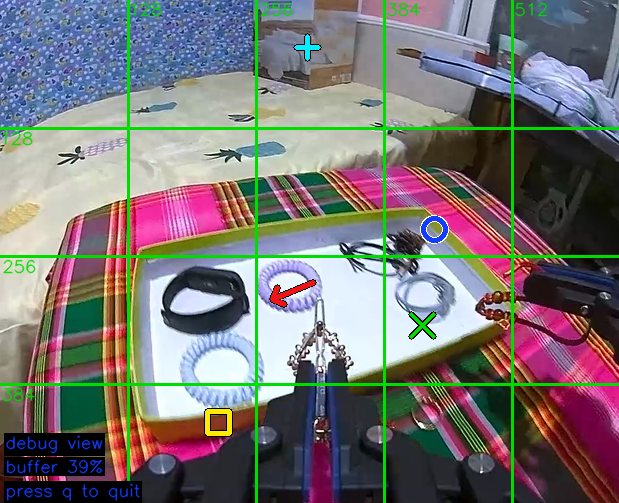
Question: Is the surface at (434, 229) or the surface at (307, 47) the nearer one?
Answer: surface at (434, 229)

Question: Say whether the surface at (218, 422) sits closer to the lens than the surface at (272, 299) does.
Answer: yep

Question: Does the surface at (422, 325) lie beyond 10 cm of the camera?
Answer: yep

